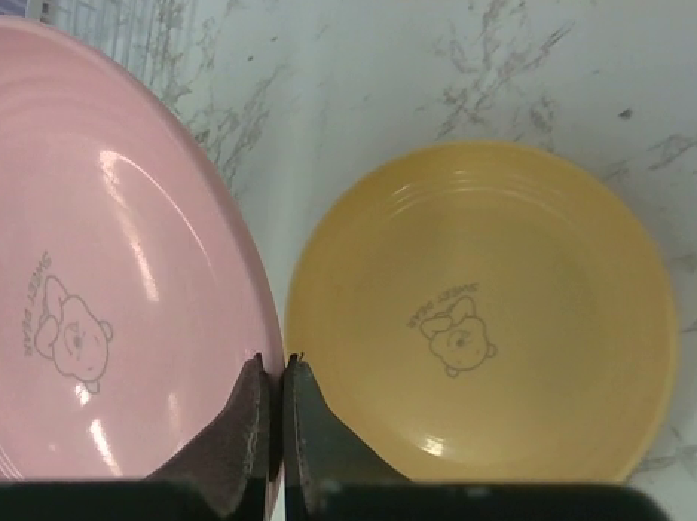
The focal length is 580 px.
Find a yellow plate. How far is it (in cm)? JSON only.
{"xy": [483, 313], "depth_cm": 30.5}
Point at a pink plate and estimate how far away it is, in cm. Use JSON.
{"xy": [67, 302], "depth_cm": 19.9}
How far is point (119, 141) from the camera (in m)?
0.166
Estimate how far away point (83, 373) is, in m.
0.200
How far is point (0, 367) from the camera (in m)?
0.220
